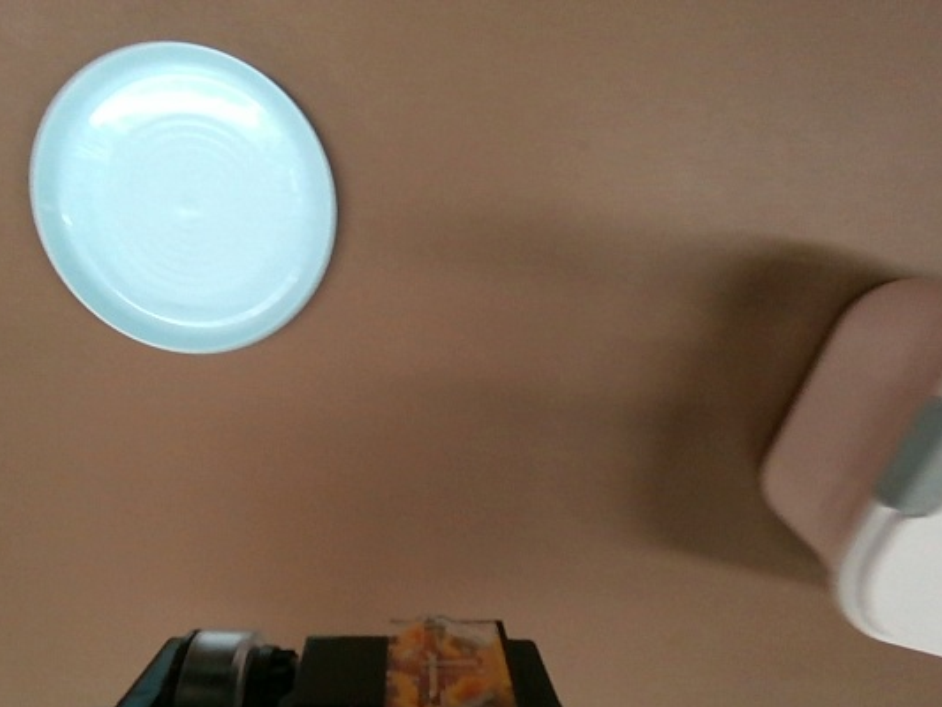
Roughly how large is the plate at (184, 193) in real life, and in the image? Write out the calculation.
Actual span ≈ 18.5 cm
Edge pixels: (182, 43), (182, 350)
Span in the image = 350 - 43 = 307 px
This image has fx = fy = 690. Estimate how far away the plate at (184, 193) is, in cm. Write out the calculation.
Depth = focal length · actual span / span in the image = 690 · 18.5 / 307 = 41.6 cm
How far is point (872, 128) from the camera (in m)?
0.45
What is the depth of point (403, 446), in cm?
51.4
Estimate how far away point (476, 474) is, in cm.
52.7
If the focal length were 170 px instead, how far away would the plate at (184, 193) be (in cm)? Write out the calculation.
Depth = focal length · actual span / span in the image = 170 · 18.5 / 307 = 10.2 cm
